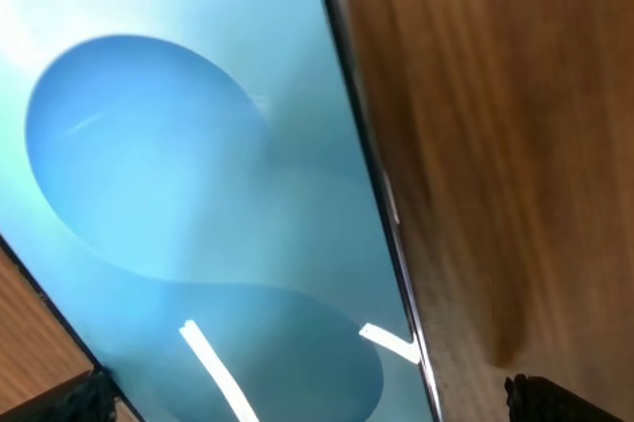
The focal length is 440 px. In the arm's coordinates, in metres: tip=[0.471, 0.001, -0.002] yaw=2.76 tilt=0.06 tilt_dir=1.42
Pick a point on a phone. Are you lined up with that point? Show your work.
Phone: at (140, 129)
Spot straight below the gripper: (317, 385)
Gap right in the picture: about -0.029 m
Gap up in the picture: about 0.057 m
Picture right, in the arm's axes = (cos(yaw), sin(yaw)) = (cos(2.76), sin(2.76)) = (-0.928, 0.372)
Picture up, in the arm's axes = (-sin(yaw), cos(yaw)) = (-0.372, -0.928)
Move = gap right * picture right + gap up * picture up = -0.029 * (-0.928, 0.372) + 0.057 * (-0.372, -0.928) = (0.006, -0.064) m
New position = tip + move = (0.471, 0.001) + (0.006, -0.064) = (0.477, -0.063) m
Distance to move = sqrt(0.006^2 + (-0.064)^2) = 0.064 m
Lined up (within 0.02 m)? 0.064 >= 0.02, so no
